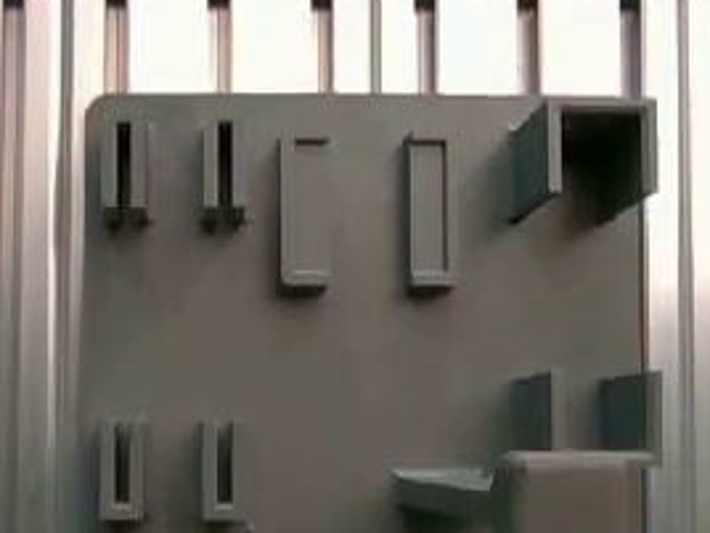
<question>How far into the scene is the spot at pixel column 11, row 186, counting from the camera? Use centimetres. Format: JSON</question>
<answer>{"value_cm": 39.2}</answer>
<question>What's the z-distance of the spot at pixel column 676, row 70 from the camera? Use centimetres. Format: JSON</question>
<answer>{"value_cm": 44.0}</answer>
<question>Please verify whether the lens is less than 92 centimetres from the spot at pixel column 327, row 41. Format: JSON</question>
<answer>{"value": true}</answer>
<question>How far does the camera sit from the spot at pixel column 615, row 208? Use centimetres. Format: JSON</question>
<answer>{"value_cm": 40.6}</answer>
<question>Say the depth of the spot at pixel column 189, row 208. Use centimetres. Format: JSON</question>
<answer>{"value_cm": 39.5}</answer>
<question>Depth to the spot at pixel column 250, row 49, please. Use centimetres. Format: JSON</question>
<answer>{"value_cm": 41.5}</answer>
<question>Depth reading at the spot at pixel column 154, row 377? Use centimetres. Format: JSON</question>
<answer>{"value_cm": 38.2}</answer>
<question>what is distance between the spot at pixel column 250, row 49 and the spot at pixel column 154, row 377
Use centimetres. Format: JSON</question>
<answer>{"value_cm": 13.1}</answer>
